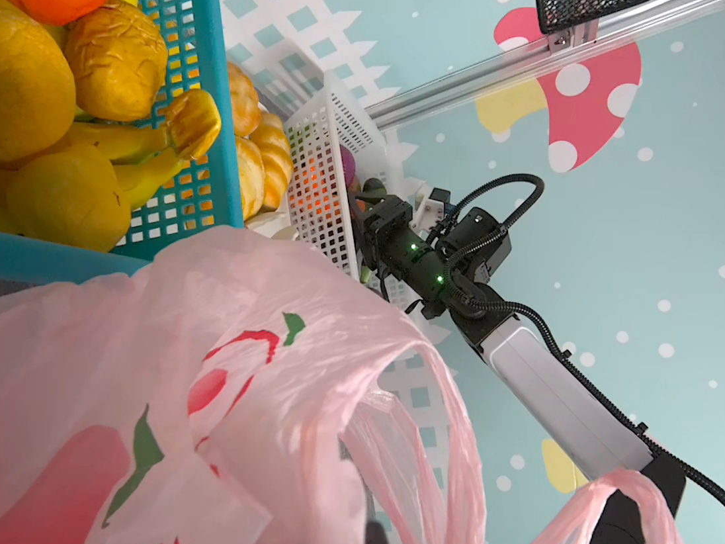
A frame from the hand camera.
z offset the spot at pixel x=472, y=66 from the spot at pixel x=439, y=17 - 107 mm
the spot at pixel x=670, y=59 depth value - 657 mm
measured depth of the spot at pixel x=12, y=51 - 199 mm
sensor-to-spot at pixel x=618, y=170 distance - 660 mm
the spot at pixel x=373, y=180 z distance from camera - 785 mm
